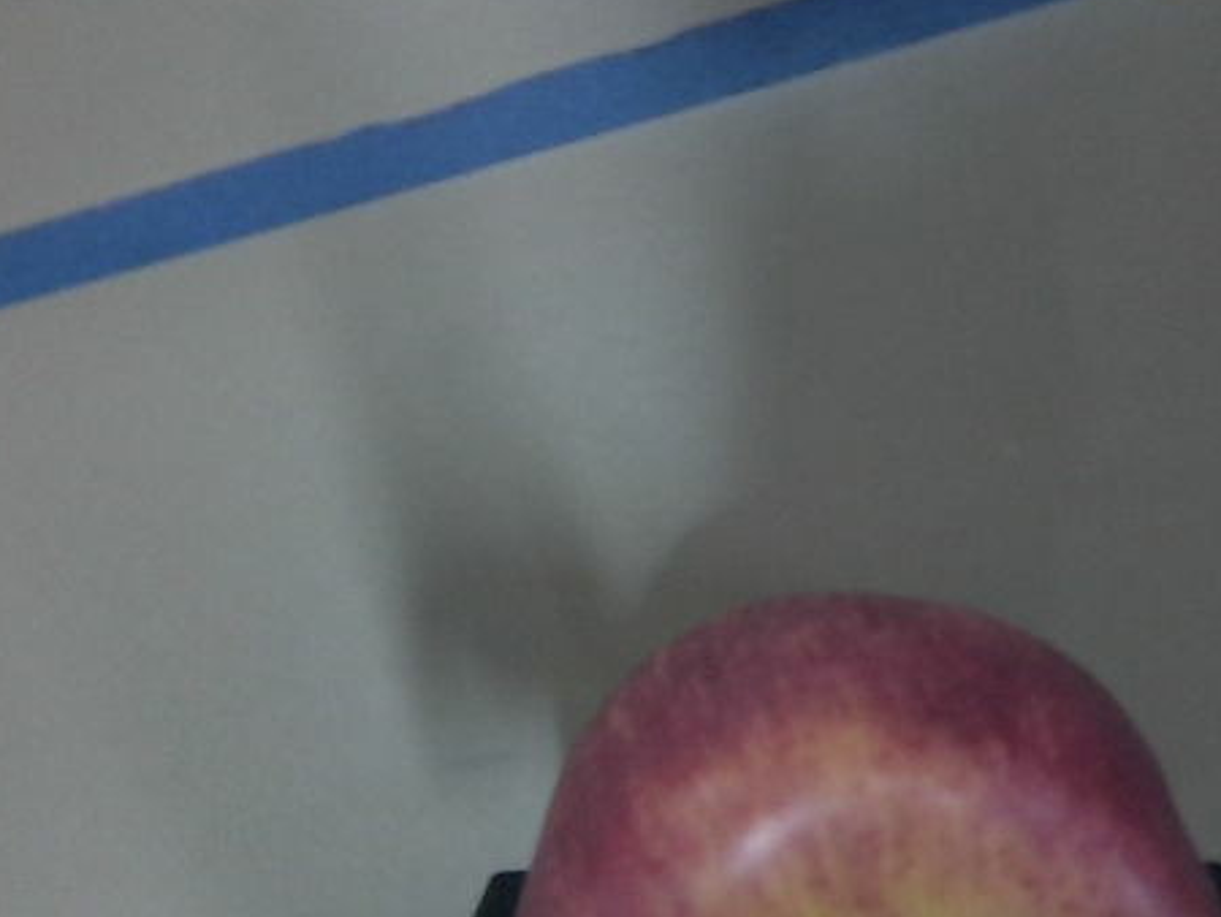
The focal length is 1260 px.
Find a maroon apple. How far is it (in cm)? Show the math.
Position in the image: (866, 861)
Opposite edges: (535, 853), (1195, 853)
Size in pixels = 1195 - 535 = 660 px
Real size ≈ 7.3 cm
Depth = focal length · real size / size in pixels = 1260 · 7.3 / 660 = 13.9 cm
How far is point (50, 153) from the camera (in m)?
0.182
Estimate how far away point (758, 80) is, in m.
0.177
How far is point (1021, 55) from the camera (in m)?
0.175
